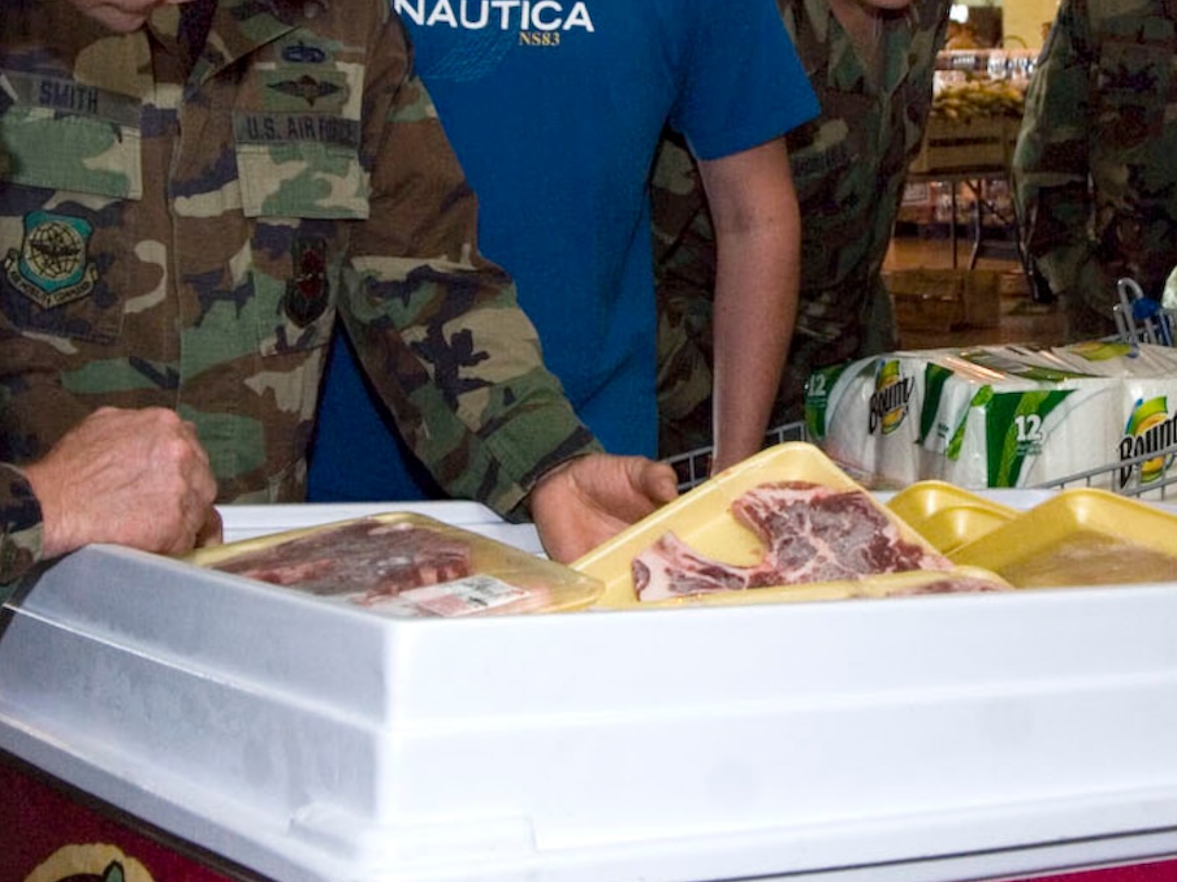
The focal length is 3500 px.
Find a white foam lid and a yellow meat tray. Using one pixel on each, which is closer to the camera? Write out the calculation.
White foam lid: at (808, 729), depth ≈ 240.2 cm
Yellow meat tray: at (727, 531), depth ≈ 277.2 cm
Comparison: 240.2 < 277.2
Answer: white foam lid
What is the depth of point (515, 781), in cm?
232.3
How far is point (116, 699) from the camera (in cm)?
256.1
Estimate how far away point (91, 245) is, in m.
3.205
